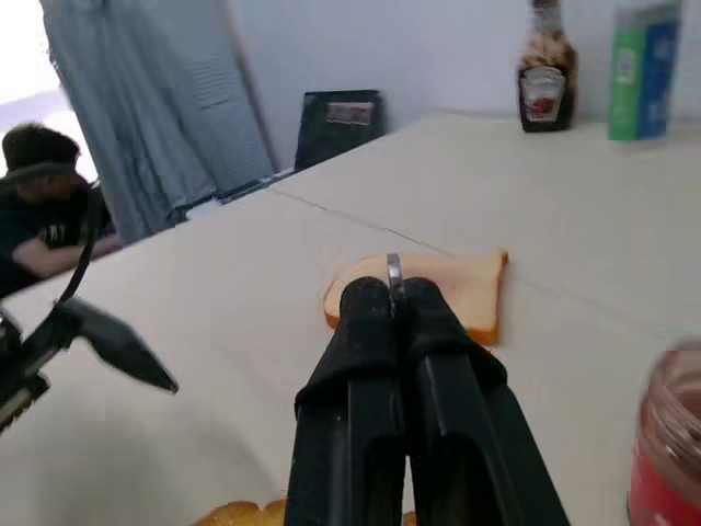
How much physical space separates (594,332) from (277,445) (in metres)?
0.21

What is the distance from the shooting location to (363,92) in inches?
39.45

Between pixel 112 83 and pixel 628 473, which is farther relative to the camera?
pixel 112 83

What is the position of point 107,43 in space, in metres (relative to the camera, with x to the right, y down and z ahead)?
(-0.659, -0.612, 1.192)

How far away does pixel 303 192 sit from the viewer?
2.122 feet

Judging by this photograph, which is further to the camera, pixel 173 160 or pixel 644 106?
pixel 173 160

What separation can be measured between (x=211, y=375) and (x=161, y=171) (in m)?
1.17

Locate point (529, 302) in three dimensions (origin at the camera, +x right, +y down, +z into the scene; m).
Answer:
(0.135, 0.029, 0.313)

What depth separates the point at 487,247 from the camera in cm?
39.2

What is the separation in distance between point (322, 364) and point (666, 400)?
0.13 meters

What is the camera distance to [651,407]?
0.472 feet

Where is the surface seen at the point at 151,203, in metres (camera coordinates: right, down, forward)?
(-0.611, -0.189, 1.366)

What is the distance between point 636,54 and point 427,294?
515mm

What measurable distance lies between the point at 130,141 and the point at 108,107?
0.11m

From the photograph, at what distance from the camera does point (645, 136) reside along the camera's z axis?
1.565 ft

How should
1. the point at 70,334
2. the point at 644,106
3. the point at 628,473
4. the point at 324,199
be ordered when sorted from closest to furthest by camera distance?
the point at 628,473
the point at 70,334
the point at 644,106
the point at 324,199

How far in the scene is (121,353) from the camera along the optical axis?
0.725ft

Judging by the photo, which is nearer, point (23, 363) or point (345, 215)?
point (23, 363)

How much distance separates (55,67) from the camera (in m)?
1.17

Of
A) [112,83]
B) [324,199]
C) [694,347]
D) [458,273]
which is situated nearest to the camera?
[694,347]

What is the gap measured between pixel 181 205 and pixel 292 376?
1210 mm

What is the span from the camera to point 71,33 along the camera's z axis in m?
1.13

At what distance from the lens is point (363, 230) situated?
48.1 centimetres
